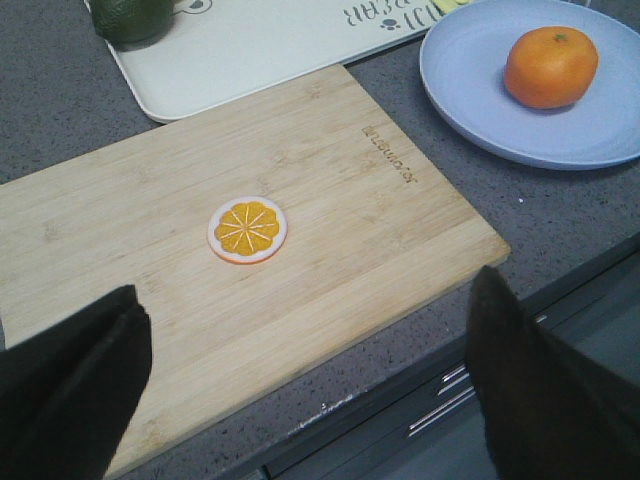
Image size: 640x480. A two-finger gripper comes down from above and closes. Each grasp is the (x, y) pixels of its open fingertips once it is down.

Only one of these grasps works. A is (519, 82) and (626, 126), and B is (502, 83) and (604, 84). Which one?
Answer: B

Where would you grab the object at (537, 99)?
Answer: [[497, 55], [600, 91]]

